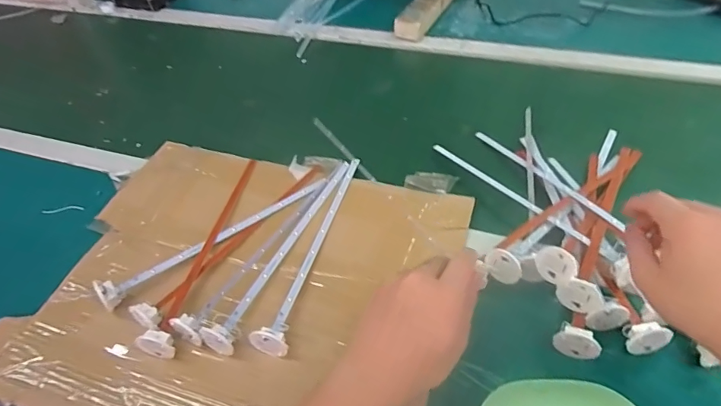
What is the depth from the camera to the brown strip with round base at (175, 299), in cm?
54.1
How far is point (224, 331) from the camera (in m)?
0.522
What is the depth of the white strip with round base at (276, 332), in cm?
53.1
